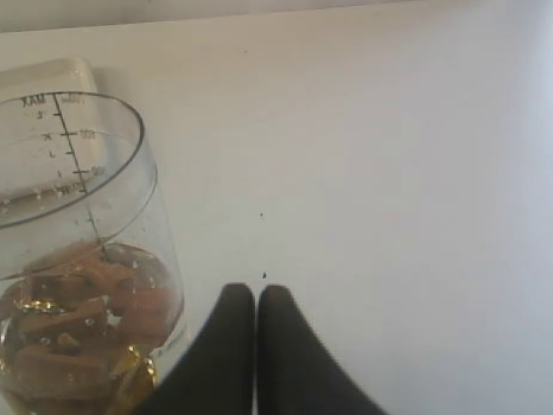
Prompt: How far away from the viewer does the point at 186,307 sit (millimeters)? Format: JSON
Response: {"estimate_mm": 347}

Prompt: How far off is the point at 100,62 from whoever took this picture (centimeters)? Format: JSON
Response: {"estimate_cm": 63.2}

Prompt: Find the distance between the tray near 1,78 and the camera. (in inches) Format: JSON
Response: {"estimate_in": 23.0}

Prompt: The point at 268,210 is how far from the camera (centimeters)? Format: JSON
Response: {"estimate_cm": 41.4}

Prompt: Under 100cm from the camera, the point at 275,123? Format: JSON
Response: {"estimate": true}

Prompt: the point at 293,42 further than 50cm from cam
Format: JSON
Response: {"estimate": true}

